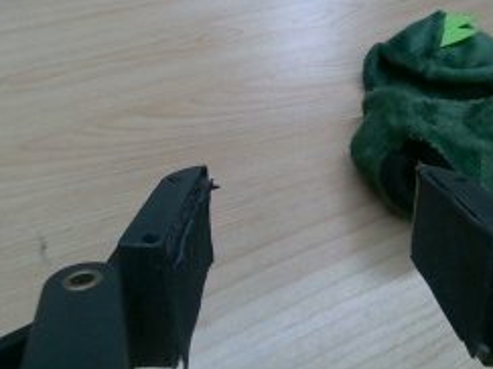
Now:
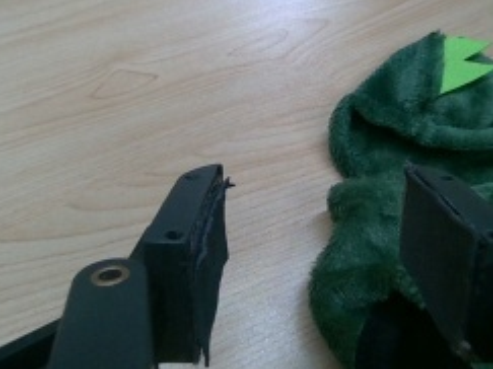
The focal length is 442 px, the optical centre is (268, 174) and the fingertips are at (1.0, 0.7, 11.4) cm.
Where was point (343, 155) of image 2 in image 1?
[372, 83]
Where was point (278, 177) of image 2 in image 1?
[327, 95]
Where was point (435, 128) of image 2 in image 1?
[435, 68]
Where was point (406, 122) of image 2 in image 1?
[416, 63]
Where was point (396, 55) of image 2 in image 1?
[411, 25]
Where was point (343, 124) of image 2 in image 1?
[373, 63]
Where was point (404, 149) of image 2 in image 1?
[414, 81]
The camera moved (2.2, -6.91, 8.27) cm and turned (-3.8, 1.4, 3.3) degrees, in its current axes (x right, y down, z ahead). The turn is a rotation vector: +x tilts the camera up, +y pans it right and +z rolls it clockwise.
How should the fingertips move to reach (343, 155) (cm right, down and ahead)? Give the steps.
Same point in image 1: (372, 83)
Lens distortion: small
Without the rotation = (372, 83) rotated by (3.8, -1.4, -3.3) degrees = (356, 47)
Disparity in y = 47 − 155 = -108 px
Pixels from centre = 47 − 174 = -127 px
Depth = (focal length × move down − pixels from centre × move ahead) ÷ disparity = (442 × (-6.91) − (-127) × 8.27) ÷ (-108) = (-3054.22 − (-1050.29)) ÷ (-108) = -2003.93 ÷ (-108) = 18.6 cm
Right of the camera = (x − centre x) × depth ÷ focal length = (343 − 268) × 18.6 ÷ 442 = 3.2 cm
Down from the camera = (y − centre y) × depth ÷ focal length = (155 − 174) × 18.6 ÷ 442 = -0.8 cm
From the fingertips = (right, down, depth) − fingertips = (3.2, -0.8, 18.6) − (1.0, 0.7, 11.4) = (2.2, -1.5, 7.2) cm
Would closing now pinch that exact spot? no
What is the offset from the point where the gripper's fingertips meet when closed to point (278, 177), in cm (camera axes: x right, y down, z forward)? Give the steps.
Same point in image 1: (327, 95)
Lens distortion: small
Without the rotation = (327, 95) rotated by (3.8, -1.4, -3.3) degrees = (311, 62)
Disparity in y = 62 − 177 = -115 px
Pixels from centre = 62 − 174 = -112 px
Depth = (focal length × move down − pixels from centre × move ahead) ÷ disparity = (442 × (-6.91) − (-112) × 8.27) ÷ (-115) = (-3054.22 − (-926.24)) ÷ (-115) = -2127.98 ÷ (-115) = 18.5 cm
Right of the camera = (x − centre x) × depth ÷ focal length = (278 − 268) × 18.5 ÷ 442 = 0.4 cm
Down from the camera = (y − centre y) × depth ÷ focal length = (177 − 174) × 18.5 ÷ 442 = 0.1 cm
From the fingertips = (right, down, depth) − fingertips = (0.4, 0.1, 18.5) − (1.0, 0.7, 11.4) = (-0.6, -0.6, 7.1) cm
Would closing now pinch that exact spot? no
